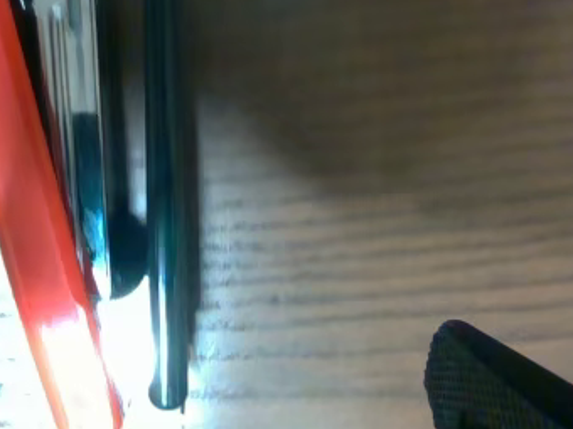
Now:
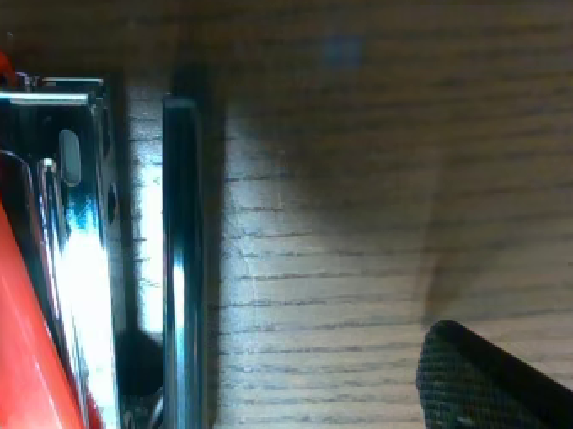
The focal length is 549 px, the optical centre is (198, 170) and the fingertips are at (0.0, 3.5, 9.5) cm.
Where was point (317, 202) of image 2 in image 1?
[276, 81]
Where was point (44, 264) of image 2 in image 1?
[51, 101]
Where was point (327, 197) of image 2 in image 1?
[284, 76]
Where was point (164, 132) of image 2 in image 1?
out of view
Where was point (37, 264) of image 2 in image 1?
[46, 101]
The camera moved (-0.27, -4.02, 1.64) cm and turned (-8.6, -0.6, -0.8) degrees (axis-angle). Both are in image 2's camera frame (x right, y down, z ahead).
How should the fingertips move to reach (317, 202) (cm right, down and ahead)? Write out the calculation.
Match in image 1: (276, 81)
Lens distortion: small
With the camera's turn undone = (276, 81) rotated by (8.6, 0.6, 0.8) degrees = (287, -5)
Parallax in y = -5 − 202 = -207 px
Pixels from centre = -5 − 170 = -175 px
Depth = (focal length × move down − pixels from centre × move ahead) ÷ parallax = (549 × (-4.02) − (-175) × 1.64) ÷ (-207) = (-2206.98 − (-287)) ÷ (-207) = -1919.98 ÷ (-207) = 9.3 cm
Right of the camera = (x − centre x) × depth ÷ focal length = (317 − 198) × 9.3 ÷ 549 = 2.0 cm
Down from the camera = (y − centre y) × depth ÷ focal length = (202 − 170) × 9.3 ÷ 549 = 0.5 cm
Offset = (right, down, depth) − fingertips = (2.0, 0.5, 9.3) − (0.0, 3.5, 9.5) = (2.0, -3.0, -0.2) cm
Between the fingers? no
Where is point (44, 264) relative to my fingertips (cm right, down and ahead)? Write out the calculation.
Match in image 1: (51, 101)
Lens distortion: small
With the camera's turn undone = (51, 101) rotated by (8.6, 0.6, 0.8) degrees = (54, 13)
Parallax in y = 13 − 264 = -251 px
Pixels from centre = 13 − 170 = -157 px
Depth = (focal length × move down − pixels from centre × move ahead) ÷ parallax = (549 × (-4.02) − (-157) × 1.64) ÷ (-251) = (-2206.98 − (-257.48)) ÷ (-251) = -1949.5 ÷ (-251) = 7.8 cm
Right of the camera = (x − centre x) × depth ÷ focal length = (44 − 198) × 7.8 ÷ 549 = -2.2 cm
Down from the camera = (y − centre y) × depth ÷ focal length = (264 − 170) × 7.8 ÷ 549 = 1.3 cm
Offset = (right, down, depth) − fingertips = (-2.2, 1.3, 7.8) − (0.0, 3.5, 9.5) = (-2.2, -2.2, -1.7) cm
Between the fingers? no
